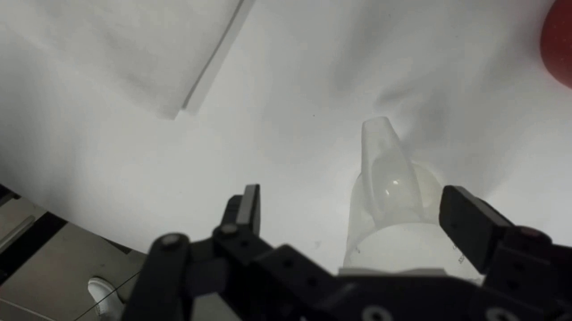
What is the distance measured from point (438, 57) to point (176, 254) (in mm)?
205

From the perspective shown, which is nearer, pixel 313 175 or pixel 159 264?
pixel 159 264

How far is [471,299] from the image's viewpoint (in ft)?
0.275

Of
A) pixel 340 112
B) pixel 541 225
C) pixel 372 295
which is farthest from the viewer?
pixel 541 225

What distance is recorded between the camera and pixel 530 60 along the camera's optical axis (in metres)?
0.213

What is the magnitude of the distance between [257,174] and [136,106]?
0.358ft

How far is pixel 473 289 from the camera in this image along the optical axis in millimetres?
91

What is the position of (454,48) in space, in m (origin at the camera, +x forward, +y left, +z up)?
(0.216, -0.109, 0.075)

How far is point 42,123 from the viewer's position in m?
0.293

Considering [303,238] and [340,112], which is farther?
[303,238]

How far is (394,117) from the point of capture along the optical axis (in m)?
0.245

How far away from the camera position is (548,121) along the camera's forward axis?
0.232 meters

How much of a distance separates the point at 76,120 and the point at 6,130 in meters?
0.077

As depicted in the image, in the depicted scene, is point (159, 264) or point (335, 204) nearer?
point (159, 264)

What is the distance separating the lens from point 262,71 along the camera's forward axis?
0.240 meters

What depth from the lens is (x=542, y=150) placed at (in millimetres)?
243

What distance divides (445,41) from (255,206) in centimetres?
17.1

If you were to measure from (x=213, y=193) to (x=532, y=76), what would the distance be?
263 millimetres

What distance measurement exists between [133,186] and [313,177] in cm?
17.5

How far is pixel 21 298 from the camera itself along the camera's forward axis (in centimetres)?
201.3

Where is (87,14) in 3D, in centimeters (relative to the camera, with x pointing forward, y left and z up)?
(22.1, 13.5, 10.0)

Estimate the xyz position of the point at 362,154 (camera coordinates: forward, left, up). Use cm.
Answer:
(24.8, -5.7, 0.6)

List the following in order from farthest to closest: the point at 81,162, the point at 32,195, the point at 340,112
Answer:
1. the point at 32,195
2. the point at 81,162
3. the point at 340,112
